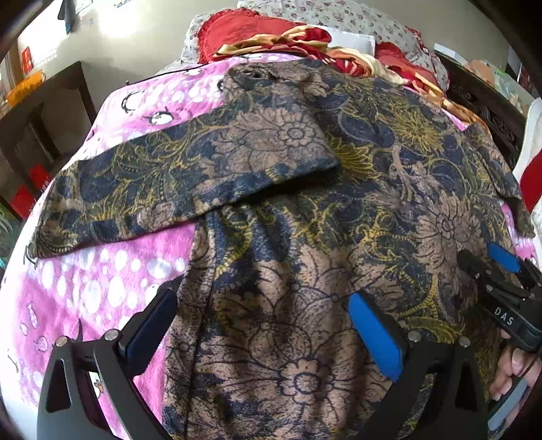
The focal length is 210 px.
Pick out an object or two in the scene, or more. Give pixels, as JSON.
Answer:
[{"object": "pink spotted blanket", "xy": [85, 288]}, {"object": "dark wooden cabinet", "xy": [55, 86]}]

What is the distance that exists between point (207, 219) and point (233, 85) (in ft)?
0.580

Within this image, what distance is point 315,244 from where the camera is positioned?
0.134 m

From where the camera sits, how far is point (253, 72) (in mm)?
218

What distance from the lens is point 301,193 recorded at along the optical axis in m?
0.159

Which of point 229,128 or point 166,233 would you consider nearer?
point 166,233

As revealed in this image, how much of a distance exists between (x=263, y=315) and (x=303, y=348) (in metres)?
0.030

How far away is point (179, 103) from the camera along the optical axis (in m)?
0.228

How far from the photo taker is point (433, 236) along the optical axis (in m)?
0.141

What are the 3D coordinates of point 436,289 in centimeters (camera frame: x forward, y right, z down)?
(11.5, 13.6, 4.6)

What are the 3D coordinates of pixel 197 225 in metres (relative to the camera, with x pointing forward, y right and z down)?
(0.146, -0.047, -0.004)

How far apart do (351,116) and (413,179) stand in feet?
0.337

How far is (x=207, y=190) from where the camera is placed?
0.466 ft

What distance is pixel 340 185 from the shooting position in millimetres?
165

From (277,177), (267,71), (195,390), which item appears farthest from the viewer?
(267,71)

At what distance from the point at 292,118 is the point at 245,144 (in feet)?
0.168

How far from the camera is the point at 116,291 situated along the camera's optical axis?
117 mm

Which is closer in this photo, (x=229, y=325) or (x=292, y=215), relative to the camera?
(x=229, y=325)
